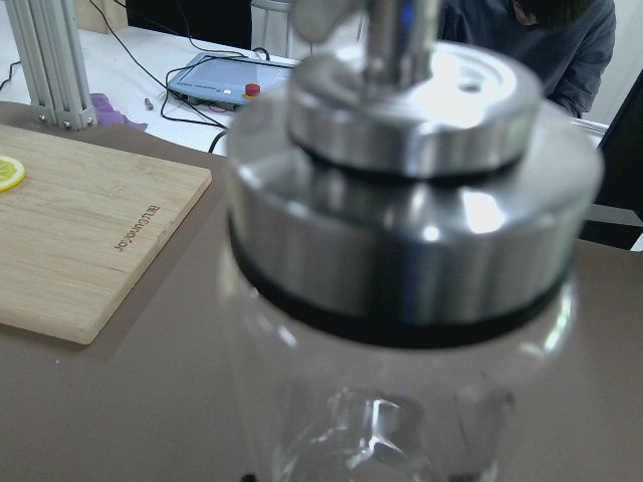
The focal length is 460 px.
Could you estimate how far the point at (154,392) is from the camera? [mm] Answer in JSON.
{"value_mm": 320}

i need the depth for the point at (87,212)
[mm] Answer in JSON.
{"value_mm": 431}

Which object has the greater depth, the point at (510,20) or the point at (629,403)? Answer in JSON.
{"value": "point at (510,20)"}

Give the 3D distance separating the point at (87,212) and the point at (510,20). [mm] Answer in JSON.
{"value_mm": 1164}

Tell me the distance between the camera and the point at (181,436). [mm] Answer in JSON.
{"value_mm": 299}

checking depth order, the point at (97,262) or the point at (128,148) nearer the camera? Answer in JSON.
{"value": "point at (97,262)"}

